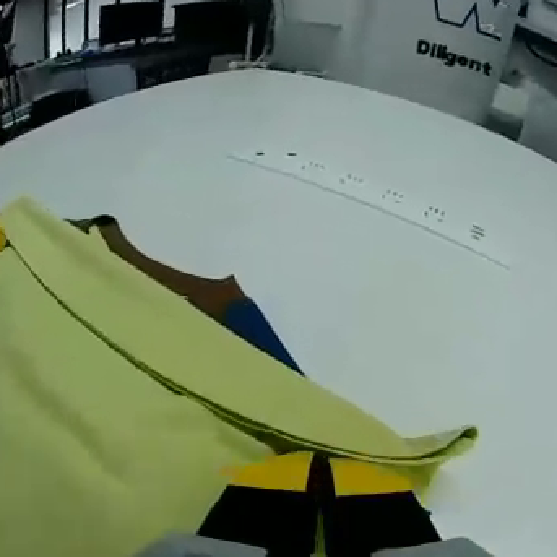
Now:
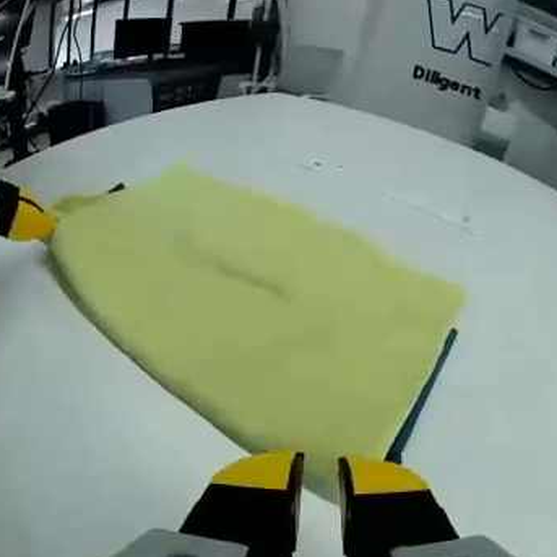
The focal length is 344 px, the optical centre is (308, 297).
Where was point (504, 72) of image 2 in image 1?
[515, 46]
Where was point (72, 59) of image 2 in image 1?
[66, 49]
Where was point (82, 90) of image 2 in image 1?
[66, 80]
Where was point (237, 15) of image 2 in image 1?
out of view
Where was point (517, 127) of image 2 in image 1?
[531, 105]
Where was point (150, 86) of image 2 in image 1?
[133, 71]
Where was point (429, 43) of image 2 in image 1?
[433, 15]
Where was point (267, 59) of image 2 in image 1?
[260, 37]
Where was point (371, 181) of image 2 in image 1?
[334, 174]
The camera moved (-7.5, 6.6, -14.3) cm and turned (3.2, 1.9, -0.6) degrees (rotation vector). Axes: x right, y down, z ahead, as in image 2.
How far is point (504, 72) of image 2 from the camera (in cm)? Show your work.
Same point in image 1: (515, 46)
Lens distortion: too large to triangulate
Depth ≈ 172.1 cm
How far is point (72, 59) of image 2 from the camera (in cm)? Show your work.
Same point in image 1: (66, 49)
Lens distortion: too large to triangulate
Depth ≈ 330.9 cm
